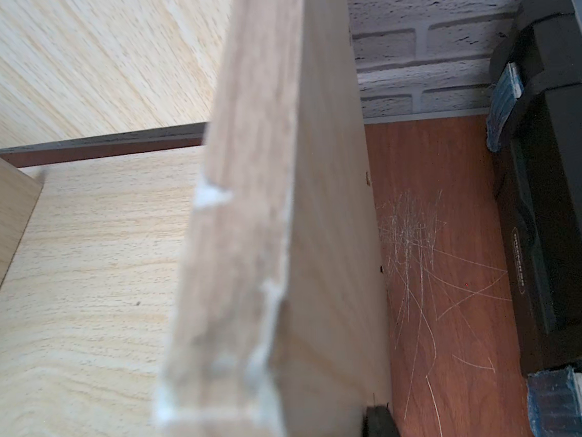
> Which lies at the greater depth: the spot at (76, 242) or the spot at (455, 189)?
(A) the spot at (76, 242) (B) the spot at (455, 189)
(B) the spot at (455, 189)
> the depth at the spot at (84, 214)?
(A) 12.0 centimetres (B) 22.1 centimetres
(B) 22.1 centimetres
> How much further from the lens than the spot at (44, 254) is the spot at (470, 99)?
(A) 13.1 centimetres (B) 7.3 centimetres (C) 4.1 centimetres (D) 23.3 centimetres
(D) 23.3 centimetres
